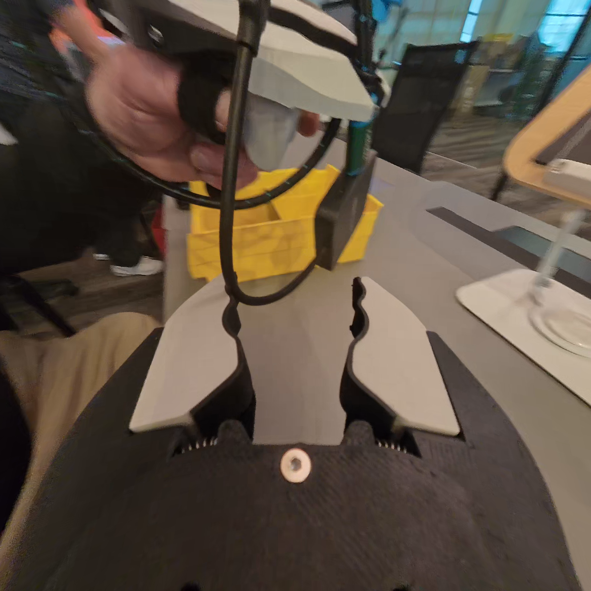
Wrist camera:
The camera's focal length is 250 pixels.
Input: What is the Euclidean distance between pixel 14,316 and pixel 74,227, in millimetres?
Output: 1686 millimetres
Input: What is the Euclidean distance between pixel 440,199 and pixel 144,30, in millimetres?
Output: 691 millimetres
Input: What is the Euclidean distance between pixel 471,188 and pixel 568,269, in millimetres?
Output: 2569 millimetres
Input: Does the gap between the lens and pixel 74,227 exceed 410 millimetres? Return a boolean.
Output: false
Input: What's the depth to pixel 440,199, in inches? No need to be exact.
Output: 25 inches
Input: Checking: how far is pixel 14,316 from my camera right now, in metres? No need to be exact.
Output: 1.32 metres
